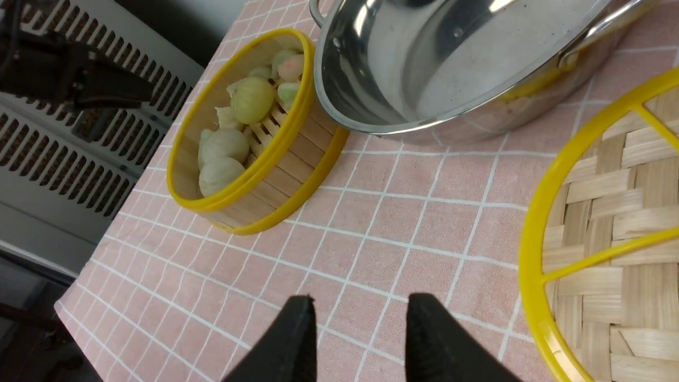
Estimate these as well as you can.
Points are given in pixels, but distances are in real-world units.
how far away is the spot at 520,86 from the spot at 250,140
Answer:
Around 35.0 cm.
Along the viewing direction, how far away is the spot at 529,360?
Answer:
The depth is 27.8 cm.
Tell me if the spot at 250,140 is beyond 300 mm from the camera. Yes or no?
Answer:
Yes
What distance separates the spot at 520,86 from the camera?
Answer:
It's 28.9 cm away.
